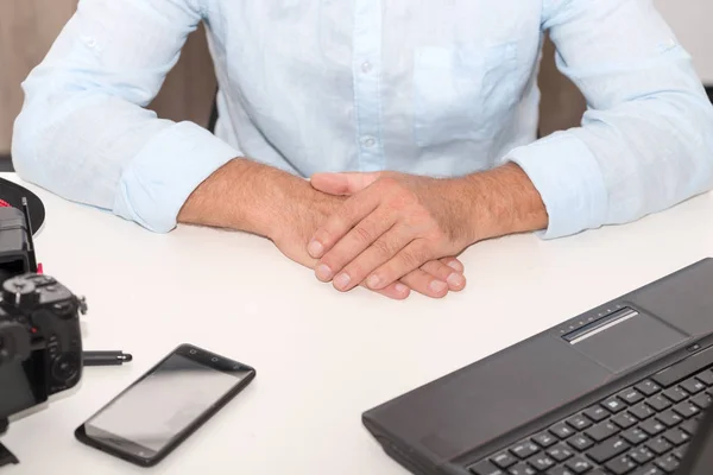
the black smartphone @ column 165, row 406 camera range - 1.002 m
camera-to-spot at pixel column 374, row 285 distance - 1.161 m
the black smartphone @ column 165, row 406 → the spot at pixel column 61, row 406 length - 0.073 m
the spot at pixel column 397, row 96 z distance from camera - 1.445 m
